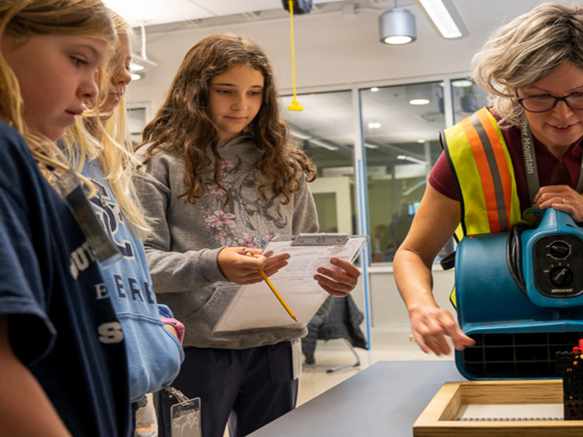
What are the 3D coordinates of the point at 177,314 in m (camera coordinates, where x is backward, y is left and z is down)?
(-1.55, 0.25, 0.21)

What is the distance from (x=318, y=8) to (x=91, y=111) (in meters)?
5.61

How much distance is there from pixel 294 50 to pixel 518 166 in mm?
5509

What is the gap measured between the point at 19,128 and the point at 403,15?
5430 millimetres

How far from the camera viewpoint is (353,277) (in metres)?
1.55

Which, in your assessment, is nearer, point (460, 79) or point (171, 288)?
point (171, 288)

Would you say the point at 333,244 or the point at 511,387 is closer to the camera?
the point at 511,387

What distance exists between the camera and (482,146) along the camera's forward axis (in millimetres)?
1287

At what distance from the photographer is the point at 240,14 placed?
659 cm

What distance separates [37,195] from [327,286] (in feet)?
3.33

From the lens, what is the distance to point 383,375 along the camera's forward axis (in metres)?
1.37

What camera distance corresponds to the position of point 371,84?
20.9 ft

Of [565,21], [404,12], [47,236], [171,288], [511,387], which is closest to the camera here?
[47,236]

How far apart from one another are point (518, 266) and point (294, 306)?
0.54 metres

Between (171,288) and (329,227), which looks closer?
(171,288)

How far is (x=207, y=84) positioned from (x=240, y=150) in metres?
0.18

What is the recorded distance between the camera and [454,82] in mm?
6145

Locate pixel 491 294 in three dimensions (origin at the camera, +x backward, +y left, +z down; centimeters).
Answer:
(-115, -32, 12)

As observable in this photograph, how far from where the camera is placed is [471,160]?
1291mm

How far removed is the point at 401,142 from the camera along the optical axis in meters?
6.46

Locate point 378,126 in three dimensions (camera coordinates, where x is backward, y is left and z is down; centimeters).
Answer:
(-651, -80, -84)

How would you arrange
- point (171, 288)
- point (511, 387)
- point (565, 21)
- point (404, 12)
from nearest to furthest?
point (511, 387)
point (565, 21)
point (171, 288)
point (404, 12)

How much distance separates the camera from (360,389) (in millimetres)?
1256
